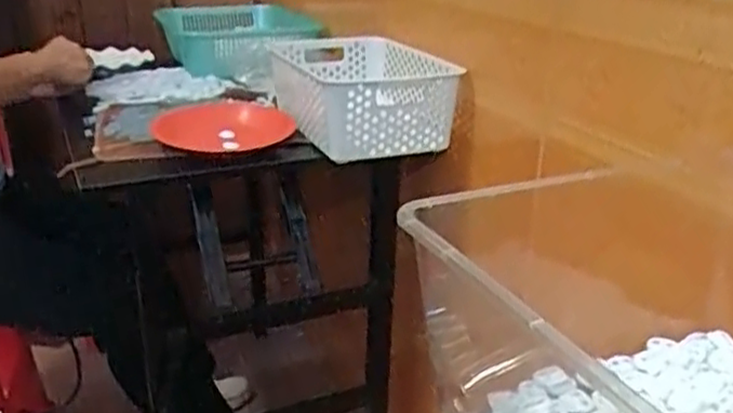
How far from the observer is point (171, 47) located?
5.288 feet

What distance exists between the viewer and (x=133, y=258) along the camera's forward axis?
1179 millimetres

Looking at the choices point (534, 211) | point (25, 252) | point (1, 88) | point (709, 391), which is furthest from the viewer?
point (25, 252)

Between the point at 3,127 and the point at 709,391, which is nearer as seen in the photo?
the point at 709,391

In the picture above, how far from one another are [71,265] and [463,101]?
0.66m

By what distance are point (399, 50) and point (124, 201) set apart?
1.712 ft

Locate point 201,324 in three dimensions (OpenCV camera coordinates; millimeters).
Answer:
(-287, 206, 1276)

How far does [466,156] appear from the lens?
3.458 ft

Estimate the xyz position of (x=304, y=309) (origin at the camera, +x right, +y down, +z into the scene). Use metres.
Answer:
(-0.104, 0.173, 1.233)

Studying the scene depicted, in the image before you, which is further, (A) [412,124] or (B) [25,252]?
(B) [25,252]

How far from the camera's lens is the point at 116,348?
1.30m

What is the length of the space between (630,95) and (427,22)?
684mm

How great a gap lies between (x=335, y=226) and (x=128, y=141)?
0.33 metres

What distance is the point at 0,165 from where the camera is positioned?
3.841 feet

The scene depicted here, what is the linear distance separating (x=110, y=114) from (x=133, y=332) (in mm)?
381

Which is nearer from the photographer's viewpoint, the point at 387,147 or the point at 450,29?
the point at 387,147

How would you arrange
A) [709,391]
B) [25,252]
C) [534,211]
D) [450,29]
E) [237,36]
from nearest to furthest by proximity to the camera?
[709,391] < [534,211] < [25,252] < [450,29] < [237,36]

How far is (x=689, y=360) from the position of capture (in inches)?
20.61

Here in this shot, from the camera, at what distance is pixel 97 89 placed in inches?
51.12

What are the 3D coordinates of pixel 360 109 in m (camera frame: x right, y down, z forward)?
(-0.008, -0.127, 0.965)

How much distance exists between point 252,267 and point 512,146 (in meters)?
0.45

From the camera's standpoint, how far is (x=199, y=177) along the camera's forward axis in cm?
100.4

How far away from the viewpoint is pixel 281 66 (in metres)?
1.25
